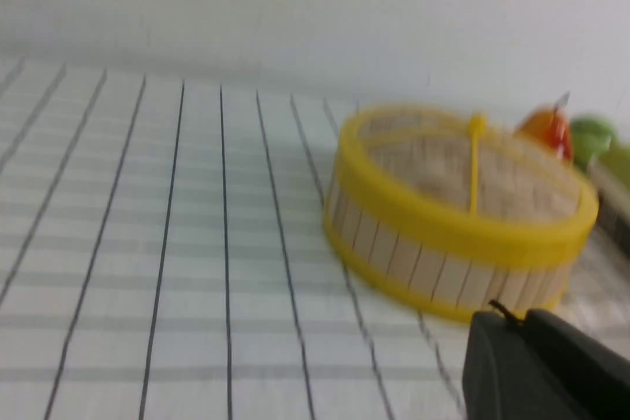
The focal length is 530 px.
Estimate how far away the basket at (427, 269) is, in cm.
41.7
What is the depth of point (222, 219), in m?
0.466
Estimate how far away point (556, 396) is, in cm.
8.6
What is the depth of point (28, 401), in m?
0.284
